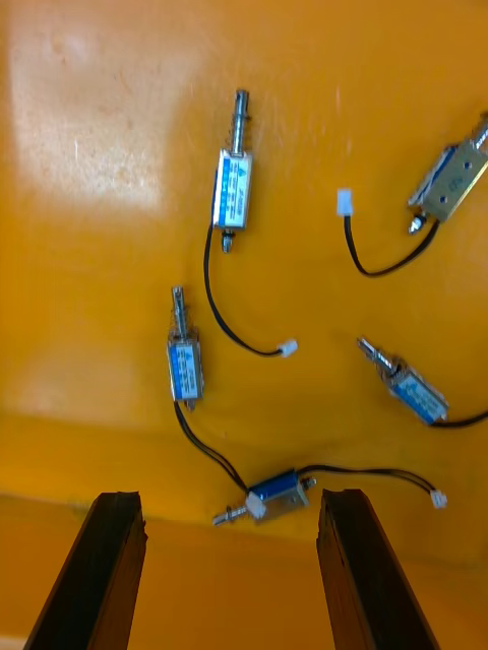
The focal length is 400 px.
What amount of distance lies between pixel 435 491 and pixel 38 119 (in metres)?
0.261

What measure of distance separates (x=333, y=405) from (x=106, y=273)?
12.6 cm

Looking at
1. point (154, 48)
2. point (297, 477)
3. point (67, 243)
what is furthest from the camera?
point (297, 477)

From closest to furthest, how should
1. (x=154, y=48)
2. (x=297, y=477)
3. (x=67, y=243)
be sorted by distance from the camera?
1. (x=154, y=48)
2. (x=67, y=243)
3. (x=297, y=477)

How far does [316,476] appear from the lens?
0.212m

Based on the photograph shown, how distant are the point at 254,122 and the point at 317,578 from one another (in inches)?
8.78

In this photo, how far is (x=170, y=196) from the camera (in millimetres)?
169

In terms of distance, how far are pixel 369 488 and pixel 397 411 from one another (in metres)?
0.047

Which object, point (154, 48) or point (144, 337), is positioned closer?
point (154, 48)

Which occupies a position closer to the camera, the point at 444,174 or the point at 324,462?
the point at 444,174

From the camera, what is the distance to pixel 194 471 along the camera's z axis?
0.210m

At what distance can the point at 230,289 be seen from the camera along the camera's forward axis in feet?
0.595

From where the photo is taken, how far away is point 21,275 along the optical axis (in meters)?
0.178

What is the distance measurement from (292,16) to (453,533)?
0.269 metres

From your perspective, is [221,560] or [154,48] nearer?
[154,48]

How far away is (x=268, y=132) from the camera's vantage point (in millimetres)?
163

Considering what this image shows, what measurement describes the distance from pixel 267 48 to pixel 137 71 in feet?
0.170

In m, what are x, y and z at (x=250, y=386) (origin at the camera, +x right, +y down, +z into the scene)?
(0.008, 0.035, 0.196)

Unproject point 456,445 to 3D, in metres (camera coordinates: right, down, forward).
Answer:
(0.116, 0.068, 0.207)

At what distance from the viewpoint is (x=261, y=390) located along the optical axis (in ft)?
0.644

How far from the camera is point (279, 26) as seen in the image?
0.152 meters

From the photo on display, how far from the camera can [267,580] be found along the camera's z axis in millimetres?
200

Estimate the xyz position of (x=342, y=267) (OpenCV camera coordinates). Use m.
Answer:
(0.048, -0.021, 0.179)
